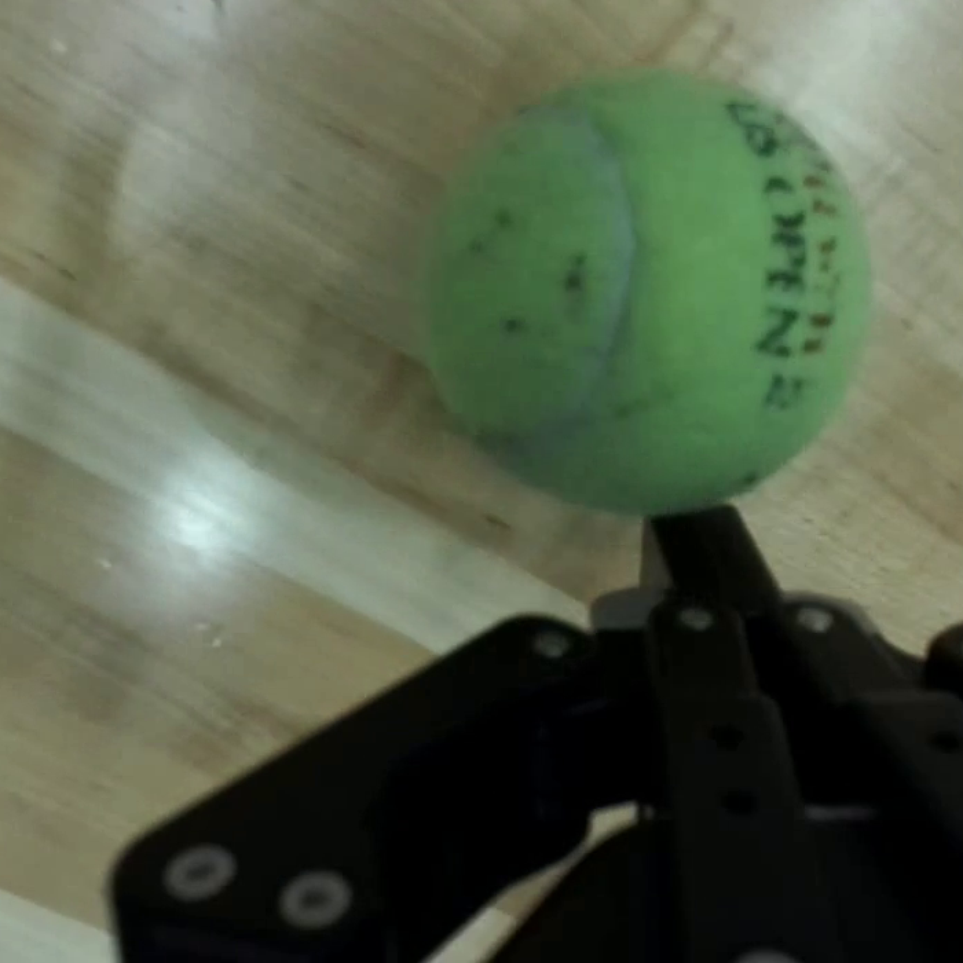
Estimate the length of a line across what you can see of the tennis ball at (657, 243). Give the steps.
Physical size: about 6.0 cm
Opposite edges: (594, 506), (697, 78)
Size in the image = sqrt((697 - 594)^2 + (506 - 78)^2) = 440 px
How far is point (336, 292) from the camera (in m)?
0.185
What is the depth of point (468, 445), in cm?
19.7
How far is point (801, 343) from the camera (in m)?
0.130
